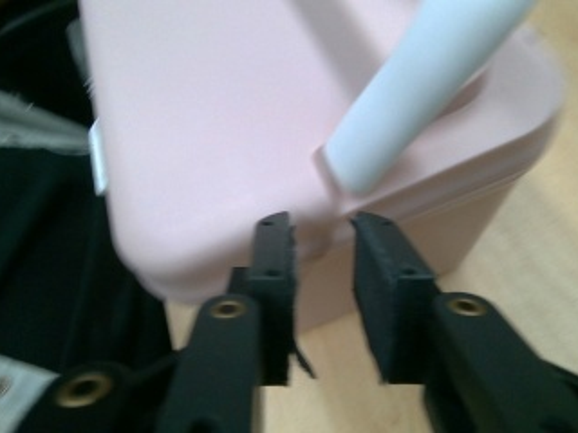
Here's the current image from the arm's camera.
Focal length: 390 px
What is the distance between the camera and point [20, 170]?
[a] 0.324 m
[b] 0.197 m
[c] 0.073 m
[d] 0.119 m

[a]

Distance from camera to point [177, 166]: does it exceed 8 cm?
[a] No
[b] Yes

[b]

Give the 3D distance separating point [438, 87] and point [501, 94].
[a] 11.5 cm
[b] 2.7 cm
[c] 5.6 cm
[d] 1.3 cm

[c]

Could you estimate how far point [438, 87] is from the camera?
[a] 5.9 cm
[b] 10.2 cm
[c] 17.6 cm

[b]

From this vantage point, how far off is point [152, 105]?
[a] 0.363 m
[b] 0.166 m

[b]

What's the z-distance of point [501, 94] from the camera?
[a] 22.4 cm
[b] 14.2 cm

[b]

